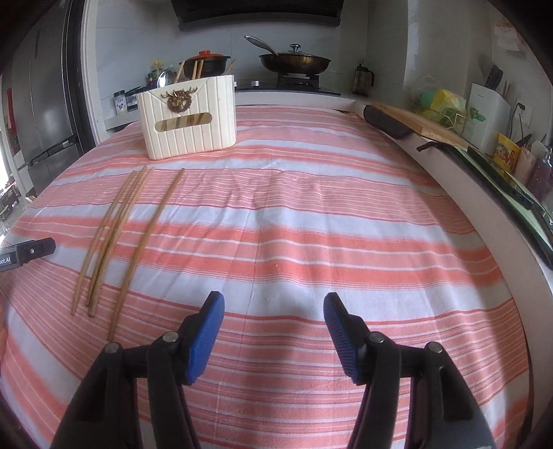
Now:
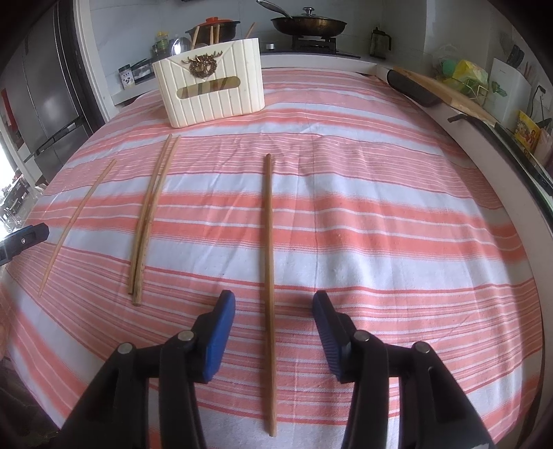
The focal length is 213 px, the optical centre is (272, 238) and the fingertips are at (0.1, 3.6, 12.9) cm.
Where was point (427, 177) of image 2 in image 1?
[387, 207]
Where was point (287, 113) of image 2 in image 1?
[253, 149]
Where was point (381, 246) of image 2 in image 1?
[322, 276]
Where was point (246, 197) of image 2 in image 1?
[198, 227]
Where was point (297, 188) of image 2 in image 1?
[246, 221]
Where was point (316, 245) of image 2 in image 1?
[253, 274]
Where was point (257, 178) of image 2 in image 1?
[211, 210]
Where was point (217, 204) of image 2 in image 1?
[171, 233]
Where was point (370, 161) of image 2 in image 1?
[326, 194]
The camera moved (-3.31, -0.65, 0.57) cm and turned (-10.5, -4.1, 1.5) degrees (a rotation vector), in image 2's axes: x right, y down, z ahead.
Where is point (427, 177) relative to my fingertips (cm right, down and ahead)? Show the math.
Same point in image 1: (387, 207)
Lens distortion: too large to triangulate
Depth by eye ≈ 18.6 cm
Right of the camera ≈ 17.4 cm
Down from the camera ≈ -6.9 cm
From the fingertips = (right, down, depth) - fingertips = (17.4, -6.9, 18.6) - (0.1, 3.6, 12.9) = (17.3, -10.5, 5.7) cm
Is that point where the fingertips would close? no
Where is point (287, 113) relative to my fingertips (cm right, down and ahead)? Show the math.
Same point in image 1: (253, 149)
Lens distortion: too large to triangulate
Depth by eye ≈ 27.5 cm
Right of the camera ≈ 2.1 cm
Down from the camera ≈ -18.6 cm
From the fingertips = (right, down, depth) - fingertips = (2.1, -18.6, 27.5) - (0.1, 3.6, 12.9) = (2.0, -22.2, 14.6) cm
Is that point where the fingertips would close? no
